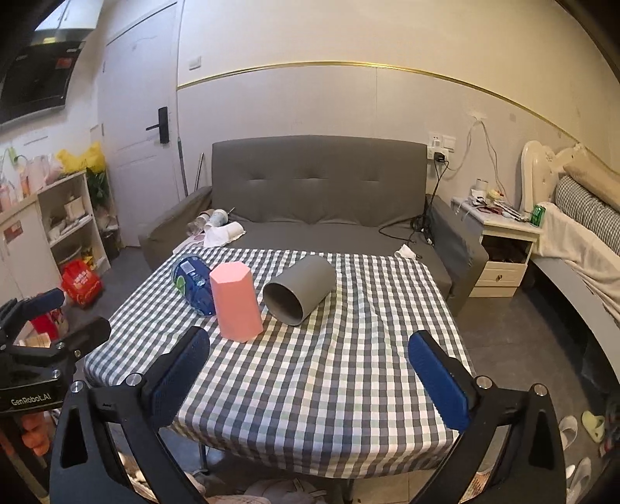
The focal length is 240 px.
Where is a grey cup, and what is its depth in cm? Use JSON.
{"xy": [300, 289], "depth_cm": 31.0}
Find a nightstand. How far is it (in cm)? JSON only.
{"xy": [504, 248], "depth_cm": 105.5}
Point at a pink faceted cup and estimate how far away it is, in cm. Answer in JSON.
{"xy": [235, 302], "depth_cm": 27.9}
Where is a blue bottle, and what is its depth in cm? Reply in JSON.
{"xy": [193, 282], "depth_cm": 31.9}
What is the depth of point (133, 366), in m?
0.241
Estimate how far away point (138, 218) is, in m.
1.545
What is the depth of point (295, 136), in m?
1.102
